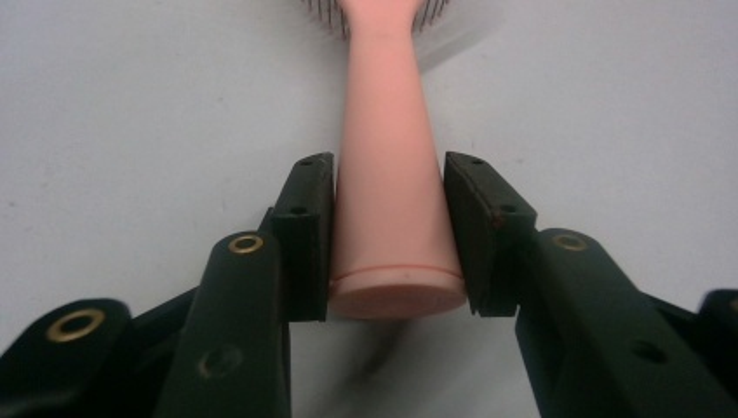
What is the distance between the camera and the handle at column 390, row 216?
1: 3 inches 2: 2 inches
1
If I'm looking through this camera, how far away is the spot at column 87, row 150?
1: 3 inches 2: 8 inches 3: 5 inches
3
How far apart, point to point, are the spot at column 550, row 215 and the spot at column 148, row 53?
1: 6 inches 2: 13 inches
1
